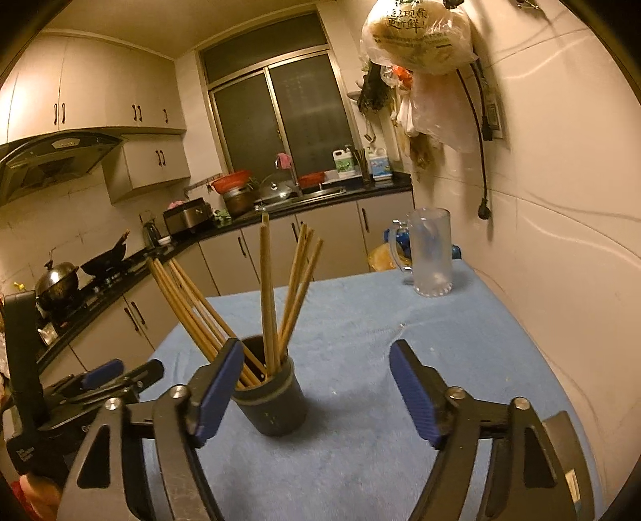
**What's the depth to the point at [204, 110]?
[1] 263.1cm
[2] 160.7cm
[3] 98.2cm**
[2] 160.7cm

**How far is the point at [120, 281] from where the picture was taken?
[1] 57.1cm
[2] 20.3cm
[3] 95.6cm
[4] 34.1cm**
[3] 95.6cm

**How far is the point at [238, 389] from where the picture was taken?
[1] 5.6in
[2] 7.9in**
[2] 7.9in

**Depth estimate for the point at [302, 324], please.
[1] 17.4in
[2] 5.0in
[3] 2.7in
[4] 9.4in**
[1] 17.4in

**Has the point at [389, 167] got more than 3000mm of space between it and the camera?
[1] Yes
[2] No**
[2] No

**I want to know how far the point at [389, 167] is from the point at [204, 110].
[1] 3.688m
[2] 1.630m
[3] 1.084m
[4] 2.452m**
[2] 1.630m

